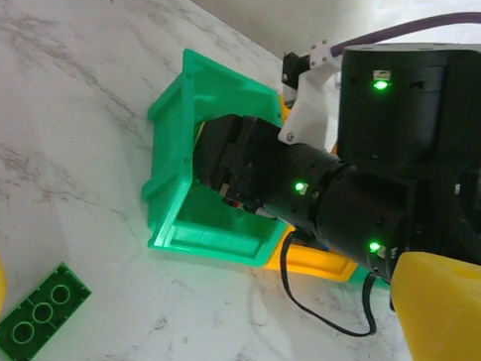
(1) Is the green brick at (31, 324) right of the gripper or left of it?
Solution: It's left for the green brick at (31, 324).
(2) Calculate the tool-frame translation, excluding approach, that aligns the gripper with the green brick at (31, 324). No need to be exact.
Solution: Move the gripper 0.11 metres left and 0.15 metres down.
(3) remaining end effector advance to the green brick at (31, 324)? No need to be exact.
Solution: Approx. 0.09 metres.
